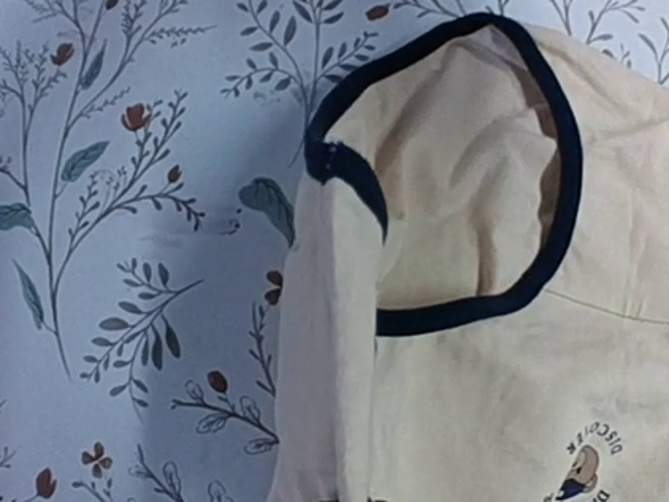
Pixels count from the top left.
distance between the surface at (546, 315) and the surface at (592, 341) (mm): 19
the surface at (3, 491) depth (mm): 170
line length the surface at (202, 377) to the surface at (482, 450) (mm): 96
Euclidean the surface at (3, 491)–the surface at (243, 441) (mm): 104
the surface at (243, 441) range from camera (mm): 171
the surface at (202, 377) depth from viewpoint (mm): 175
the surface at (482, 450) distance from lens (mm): 161
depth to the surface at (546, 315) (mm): 173
